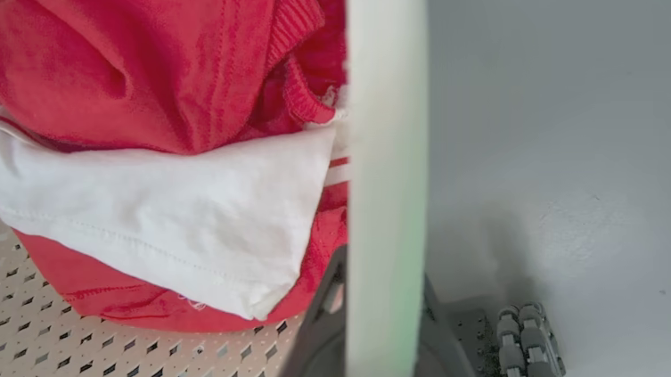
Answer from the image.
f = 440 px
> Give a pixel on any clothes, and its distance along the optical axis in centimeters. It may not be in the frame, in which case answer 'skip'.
<153, 49>, 18.6 cm
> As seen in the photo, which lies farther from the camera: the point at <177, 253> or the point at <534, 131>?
the point at <534, 131>
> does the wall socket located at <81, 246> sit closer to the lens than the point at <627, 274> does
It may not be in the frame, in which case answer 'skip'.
skip
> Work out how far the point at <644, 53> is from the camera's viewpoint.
30.8 cm
